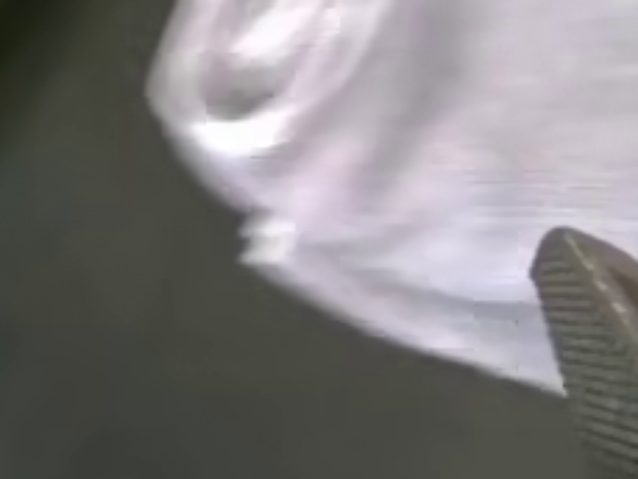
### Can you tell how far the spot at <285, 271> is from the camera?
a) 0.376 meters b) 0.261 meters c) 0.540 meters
b

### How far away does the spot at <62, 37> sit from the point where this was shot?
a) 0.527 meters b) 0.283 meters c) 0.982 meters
b

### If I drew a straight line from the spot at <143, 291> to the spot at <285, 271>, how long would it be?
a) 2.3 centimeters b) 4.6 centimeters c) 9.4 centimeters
b

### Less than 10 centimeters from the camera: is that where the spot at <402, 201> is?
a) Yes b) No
b

